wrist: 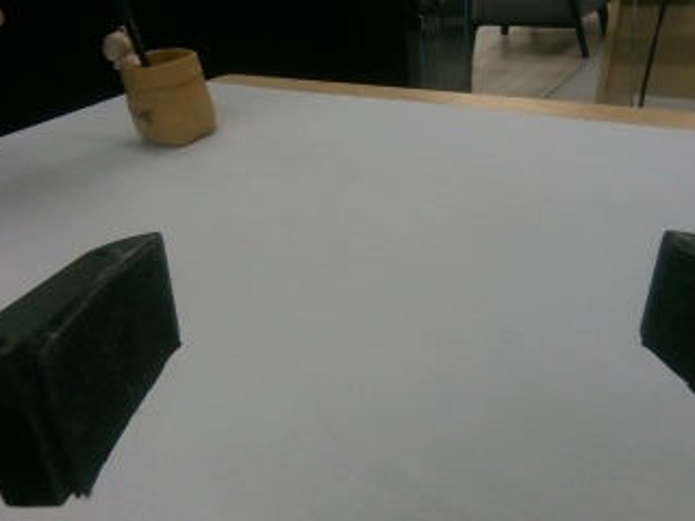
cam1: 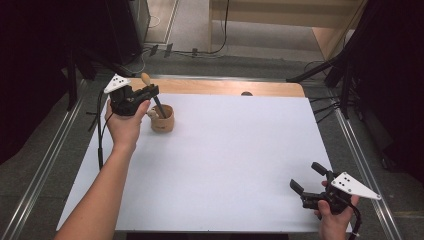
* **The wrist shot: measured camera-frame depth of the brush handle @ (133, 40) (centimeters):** 45.0
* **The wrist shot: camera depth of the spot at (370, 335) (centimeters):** 22.6
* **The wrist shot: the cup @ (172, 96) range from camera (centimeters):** 45.1
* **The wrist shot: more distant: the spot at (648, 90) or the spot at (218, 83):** spot at (648, 90)
